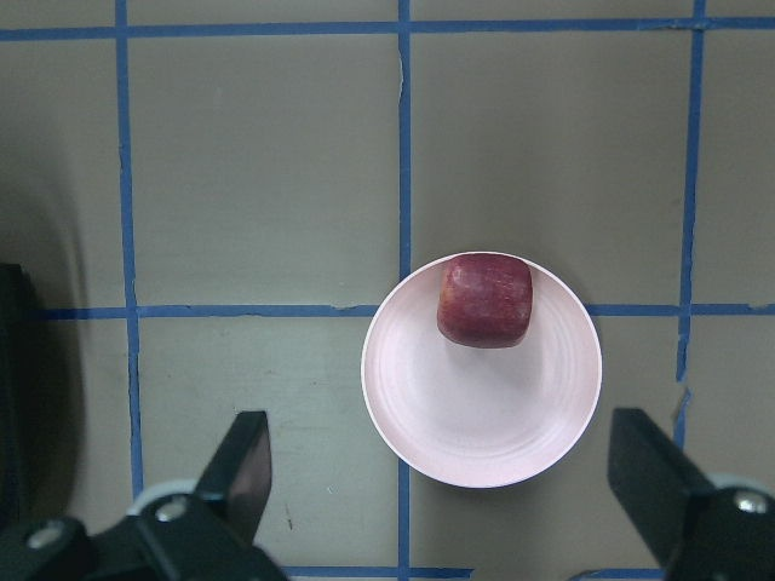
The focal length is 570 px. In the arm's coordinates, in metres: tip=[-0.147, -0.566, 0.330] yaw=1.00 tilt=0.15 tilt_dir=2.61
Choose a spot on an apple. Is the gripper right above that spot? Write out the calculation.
Apple: pixel (486, 299)
Spot straight below the gripper: (422, 313)
Gap right in the picture ~ 0.044 m
Gap up in the picture ~ 0.018 m
Picture right, in the arm's axes = (cos(yaw), sin(yaw)) = (cos(1.00), sin(1.00)) = (0.540, 0.841)
Picture up, in the arm's axes = (-sin(yaw), cos(yaw)) = (-0.841, 0.540)
Move = gap right * picture right + gap up * picture up = 0.044 * (0.540, 0.841) + 0.018 * (-0.841, 0.540) = (0.009, 0.047) m
New position = tip + move = (-0.147, -0.566) + (0.009, 0.047) = (-0.138, -0.519) m
Distance to move = sqrt(0.009**2 + 0.047**2) = 0.048 m
Lined up (within 0.02 m)? 0.048 >= 0.02, so no
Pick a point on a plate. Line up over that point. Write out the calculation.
Plate: pixel (477, 418)
Spot straight below the gripper: (422, 313)
Gap right in the picture ~ 0.046 m
Gap up in the picture ~ -0.090 m
Picture right, in the arm's axes = (cos(yaw), sin(yaw)) = (cos(1.00), sin(1.00)) = (0.540, 0.841)
Picture up, in the arm's axes = (-sin(yaw), cos(yaw)) = (-0.841, 0.540)
Move = gap right * picture right + gap up * picture up = 0.046 * (0.540, 0.841) + (-0.090) * (-0.841, 0.540) = (0.101, -0.010) m
New position = tip + move = (-0.147, -0.566) + (0.101, -0.010) = (-0.046, -0.576) m
Distance to move = sqrt(0.101**2 + (-0.010)**2) = 0.101 m
Lined up already (within 0.02 m)? 0.101 >= 0.02, so no
